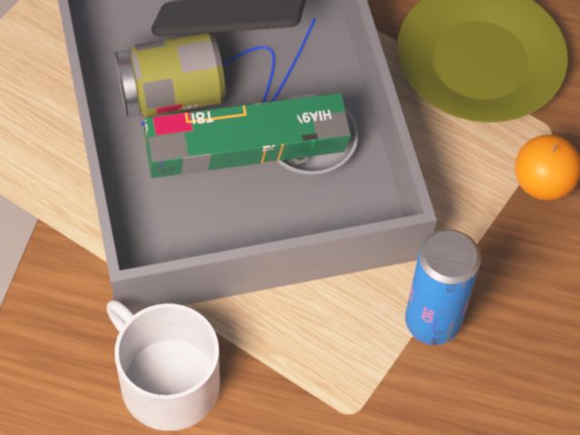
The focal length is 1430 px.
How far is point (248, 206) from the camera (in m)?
1.390
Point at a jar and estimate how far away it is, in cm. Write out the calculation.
Location: (170, 75)
Edges: (120, 84), (222, 67)
Apparent span = sqrt((222 - 120)^2 + (84 - 67)^2) = 103 px
True span: about 10.0 cm
Depth = focal length * true span / apparent span = 1430 * 10.0 / 103 = 138.8 cm
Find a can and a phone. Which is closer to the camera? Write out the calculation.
Can: at (441, 285), depth: about 121.8 cm
Phone: at (226, 15), depth: about 142.1 cm
Comparison: 121.8 < 142.1
Closer: can
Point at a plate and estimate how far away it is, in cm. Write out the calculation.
Location: (482, 57)
Edges: (399, 61), (566, 61)
Apparent span = 566 - 399 = 167 px
True span: about 17.2 cm
Depth = focal length * true span / apparent span = 1430 * 17.2 / 167 = 147.3 cm
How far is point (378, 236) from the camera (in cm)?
130.8
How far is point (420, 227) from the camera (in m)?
1.312
